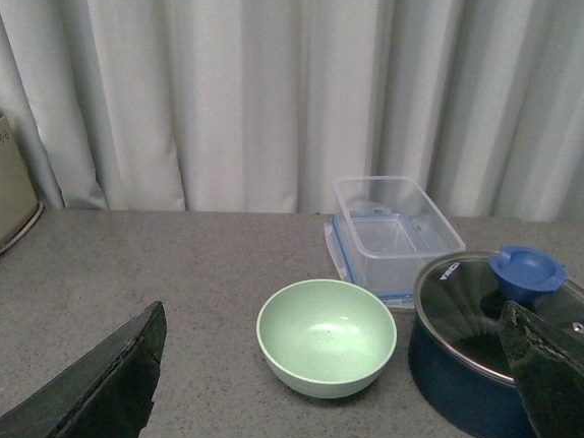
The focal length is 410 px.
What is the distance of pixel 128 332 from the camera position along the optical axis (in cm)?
8.5

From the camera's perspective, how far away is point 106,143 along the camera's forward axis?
647 mm

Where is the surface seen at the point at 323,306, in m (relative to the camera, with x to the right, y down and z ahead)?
(0.034, 0.097, 0.450)

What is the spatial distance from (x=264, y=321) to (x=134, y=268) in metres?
0.249

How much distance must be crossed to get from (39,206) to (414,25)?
2.176ft

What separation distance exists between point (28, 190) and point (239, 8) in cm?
44.2

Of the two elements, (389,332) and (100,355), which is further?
(389,332)

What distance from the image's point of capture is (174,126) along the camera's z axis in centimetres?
63.2

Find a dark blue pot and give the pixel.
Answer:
(474, 388)

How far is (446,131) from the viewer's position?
2.152 ft

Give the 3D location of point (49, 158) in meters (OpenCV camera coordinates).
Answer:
(-0.378, -0.095, 0.627)

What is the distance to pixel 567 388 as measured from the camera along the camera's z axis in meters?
0.079

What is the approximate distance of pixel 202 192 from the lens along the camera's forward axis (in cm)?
67.6

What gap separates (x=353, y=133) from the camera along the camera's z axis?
625mm

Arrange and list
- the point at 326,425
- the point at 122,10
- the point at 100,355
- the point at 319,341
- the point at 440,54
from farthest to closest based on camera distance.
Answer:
1. the point at 440,54
2. the point at 122,10
3. the point at 319,341
4. the point at 326,425
5. the point at 100,355

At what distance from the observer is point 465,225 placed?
677mm

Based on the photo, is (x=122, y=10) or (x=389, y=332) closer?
(x=389, y=332)

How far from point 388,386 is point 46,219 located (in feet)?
1.989

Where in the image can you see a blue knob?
(527, 270)
